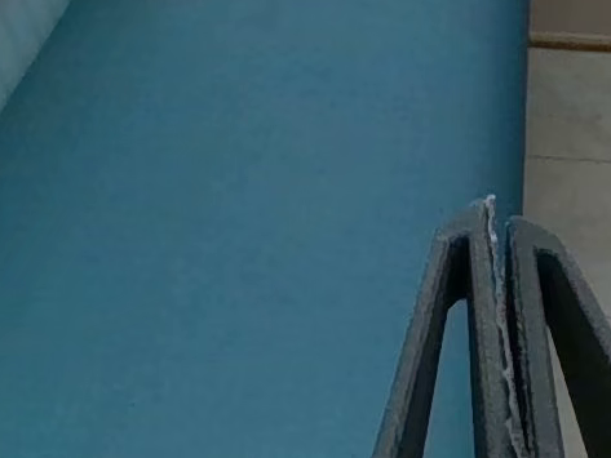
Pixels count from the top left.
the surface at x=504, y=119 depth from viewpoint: 83.6 centimeters.
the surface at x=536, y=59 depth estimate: 156.6 centimeters.
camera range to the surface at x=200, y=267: 72.7 centimeters.
